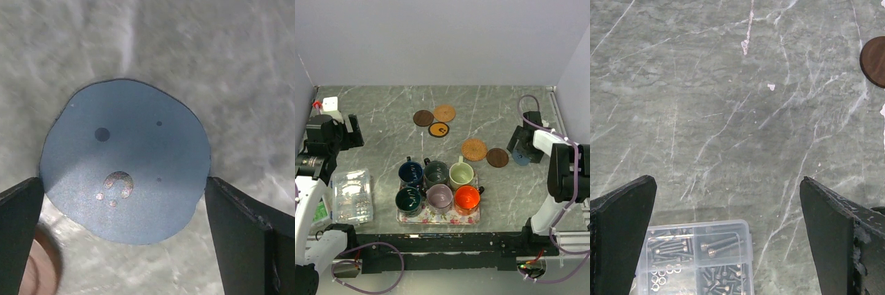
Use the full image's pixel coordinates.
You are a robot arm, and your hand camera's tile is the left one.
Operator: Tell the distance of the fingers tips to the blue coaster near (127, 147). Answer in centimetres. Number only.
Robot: 1.9
